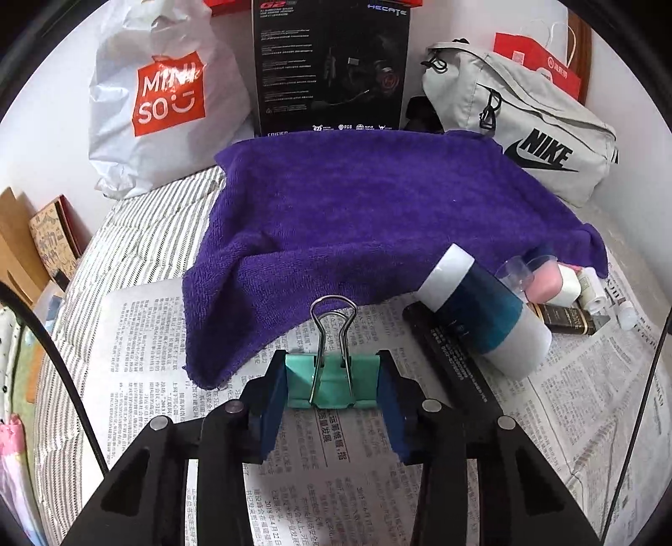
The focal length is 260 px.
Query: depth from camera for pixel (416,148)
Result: Approximately 10.7 in.
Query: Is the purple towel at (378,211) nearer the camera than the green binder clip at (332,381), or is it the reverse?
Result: The green binder clip is closer to the camera.
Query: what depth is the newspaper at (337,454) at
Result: Roughly 3.9 in from the viewpoint.
